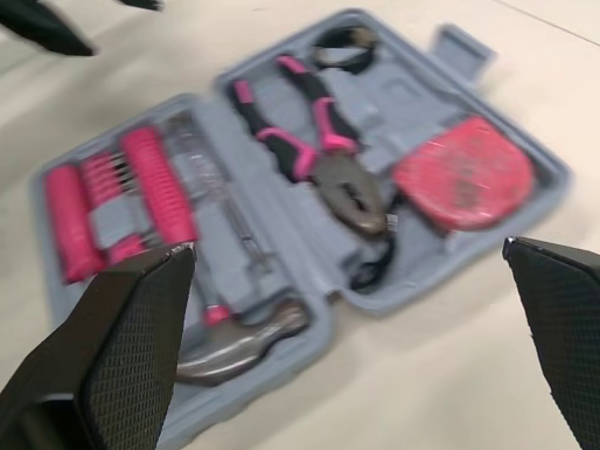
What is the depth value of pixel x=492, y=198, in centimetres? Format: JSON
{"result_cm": 20.5}

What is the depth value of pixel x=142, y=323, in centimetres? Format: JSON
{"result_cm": 7.3}

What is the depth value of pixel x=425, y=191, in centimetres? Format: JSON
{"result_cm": 21.7}

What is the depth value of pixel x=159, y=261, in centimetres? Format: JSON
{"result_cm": 8.5}

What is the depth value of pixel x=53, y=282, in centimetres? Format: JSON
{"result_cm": 24.1}

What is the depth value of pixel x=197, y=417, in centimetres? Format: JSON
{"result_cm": 18.4}

